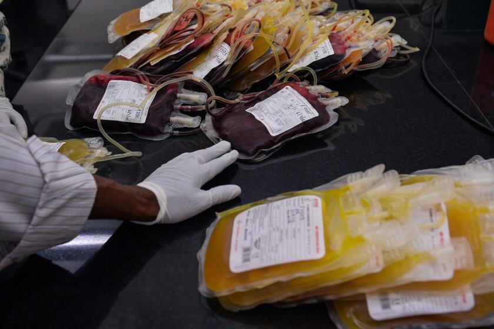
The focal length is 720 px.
What's the range from the camera to the white latex glove located at (x=190, y=182)? Answer: 90.8 cm
What is the direct line distance between the red blood bag located at (x=273, y=118) and the white latex glove located at (x=190, y=182)? Answer: 16.3 cm
Could you tell me how far apart the spot at pixel (x=201, y=67) and the spot at pixel (x=466, y=106) really are? Answer: 40.2 cm
Which is closer: the spot at pixel (x=357, y=274), the spot at pixel (x=236, y=154)? Answer: the spot at pixel (x=357, y=274)
The red blood bag located at (x=273, y=118) is how far from the camera? Answer: 99.6 cm
